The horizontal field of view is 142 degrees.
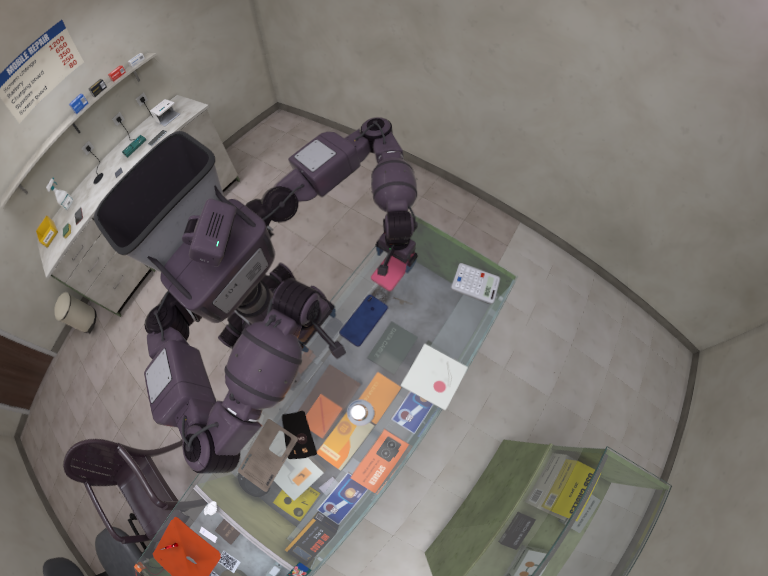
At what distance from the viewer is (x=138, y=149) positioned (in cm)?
153.6

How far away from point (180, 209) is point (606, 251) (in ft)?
8.307

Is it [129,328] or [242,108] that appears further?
[242,108]

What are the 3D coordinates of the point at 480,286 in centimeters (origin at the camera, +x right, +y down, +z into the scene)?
(30.7, -0.5, 95.7)

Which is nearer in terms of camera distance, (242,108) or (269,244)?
(269,244)

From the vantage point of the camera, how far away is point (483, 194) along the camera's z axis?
2.331 meters

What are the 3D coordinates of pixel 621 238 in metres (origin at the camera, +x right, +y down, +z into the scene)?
(1.686, -0.351, 1.738)

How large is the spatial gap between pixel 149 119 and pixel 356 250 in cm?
201.3

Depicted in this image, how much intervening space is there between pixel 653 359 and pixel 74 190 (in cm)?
477.7

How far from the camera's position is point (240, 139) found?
8.887 ft

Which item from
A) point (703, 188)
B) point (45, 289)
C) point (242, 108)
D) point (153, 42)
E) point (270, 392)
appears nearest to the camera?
point (270, 392)

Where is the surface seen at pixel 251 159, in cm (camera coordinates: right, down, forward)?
(-124.9, -121.1, 257.4)

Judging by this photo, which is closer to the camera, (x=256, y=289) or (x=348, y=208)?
(x=256, y=289)

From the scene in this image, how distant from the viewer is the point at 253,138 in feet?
8.874

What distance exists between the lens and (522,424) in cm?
169.8

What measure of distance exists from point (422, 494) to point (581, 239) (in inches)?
82.19

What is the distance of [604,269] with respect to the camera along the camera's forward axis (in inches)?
80.69

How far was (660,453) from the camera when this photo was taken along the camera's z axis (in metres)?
1.515

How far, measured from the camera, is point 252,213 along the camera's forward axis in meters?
0.766

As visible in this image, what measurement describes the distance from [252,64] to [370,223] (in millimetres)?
2019

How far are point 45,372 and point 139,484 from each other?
80.87 inches

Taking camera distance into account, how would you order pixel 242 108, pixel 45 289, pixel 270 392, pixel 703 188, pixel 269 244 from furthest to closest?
pixel 242 108 → pixel 45 289 → pixel 703 188 → pixel 269 244 → pixel 270 392

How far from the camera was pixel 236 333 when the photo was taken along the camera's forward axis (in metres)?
1.379
